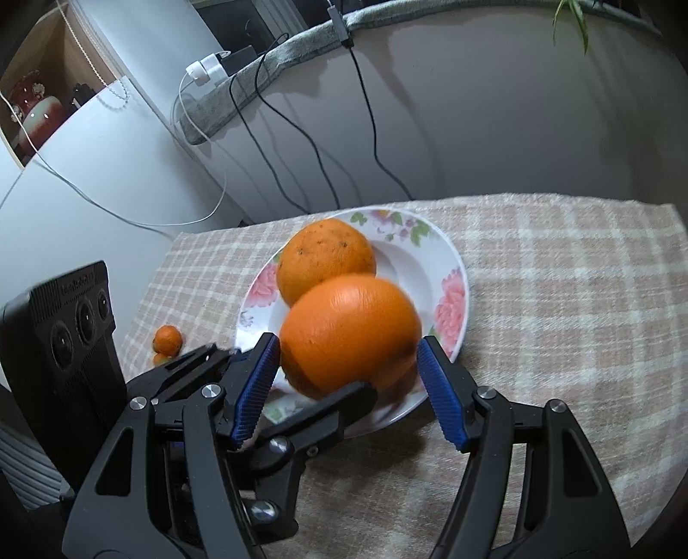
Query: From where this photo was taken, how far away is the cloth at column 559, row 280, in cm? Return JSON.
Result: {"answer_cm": 14.6}
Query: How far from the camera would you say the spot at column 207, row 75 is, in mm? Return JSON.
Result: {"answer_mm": 332}
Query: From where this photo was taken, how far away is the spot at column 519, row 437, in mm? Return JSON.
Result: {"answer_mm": 61}
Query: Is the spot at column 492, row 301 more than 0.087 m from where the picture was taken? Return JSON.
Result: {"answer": true}
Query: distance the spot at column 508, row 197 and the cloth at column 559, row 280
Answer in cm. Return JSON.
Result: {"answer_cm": 9.5}
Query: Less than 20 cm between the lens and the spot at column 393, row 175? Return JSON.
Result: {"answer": false}
